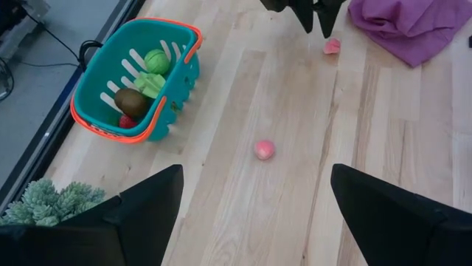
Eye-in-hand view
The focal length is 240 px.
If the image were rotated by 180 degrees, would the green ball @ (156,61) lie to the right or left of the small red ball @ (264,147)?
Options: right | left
right
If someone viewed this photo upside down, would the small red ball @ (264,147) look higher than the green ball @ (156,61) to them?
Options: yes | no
yes
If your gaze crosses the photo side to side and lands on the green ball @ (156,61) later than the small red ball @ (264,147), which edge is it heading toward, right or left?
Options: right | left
left
